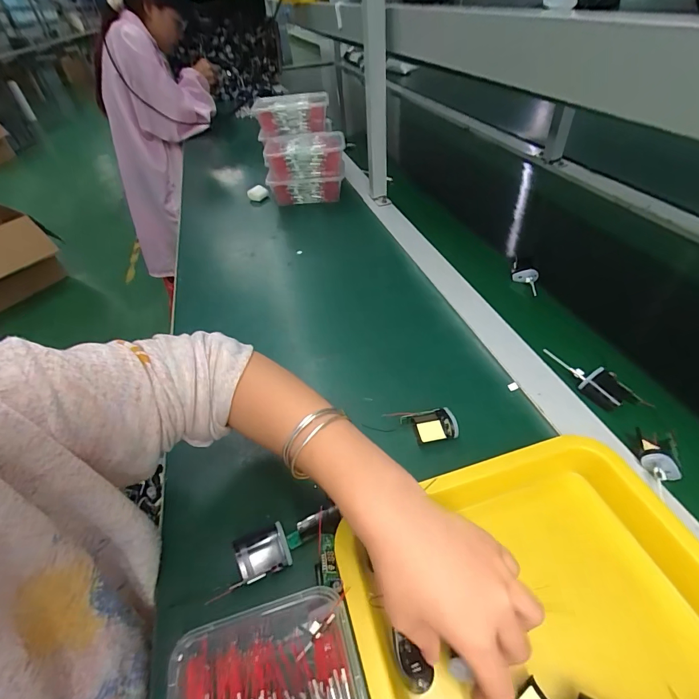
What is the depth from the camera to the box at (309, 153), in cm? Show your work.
Opposite edges: (263, 156), (344, 149)
True span parallel to the image plane ≈ 16.7 cm
Span in pixels = √((344 − 263)² + (156 − 149)²) = 81 px
Focal length ≈ 380 px
Depth = focal length × true span ÷ span in pixels = 380 × 16.7 ÷ 81 = 78.3 cm
